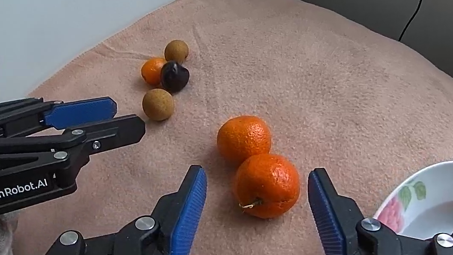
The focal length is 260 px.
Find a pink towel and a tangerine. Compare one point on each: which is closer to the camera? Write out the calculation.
Pink towel: pixel (349, 101), depth ~ 21.8 cm
Tangerine: pixel (265, 181), depth ~ 14.2 cm
Comparison: 14.2 < 21.8
Closer: tangerine
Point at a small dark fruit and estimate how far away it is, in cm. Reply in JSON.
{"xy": [173, 74], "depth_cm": 22.6}
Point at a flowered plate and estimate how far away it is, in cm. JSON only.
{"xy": [446, 196], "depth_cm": 13.6}
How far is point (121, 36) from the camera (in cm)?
29.1
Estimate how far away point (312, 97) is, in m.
0.225
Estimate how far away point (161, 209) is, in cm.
8.6
